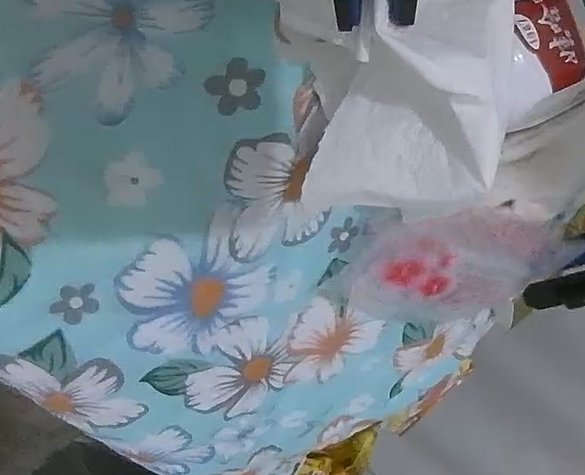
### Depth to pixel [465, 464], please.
37.1 inches

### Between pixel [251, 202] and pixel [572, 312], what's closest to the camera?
Pixel [251, 202]

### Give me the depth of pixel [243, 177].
6.5 inches

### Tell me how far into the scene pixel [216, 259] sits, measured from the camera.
7.1 inches

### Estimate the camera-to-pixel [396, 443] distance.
40.0 inches

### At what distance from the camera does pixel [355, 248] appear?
8.9 inches

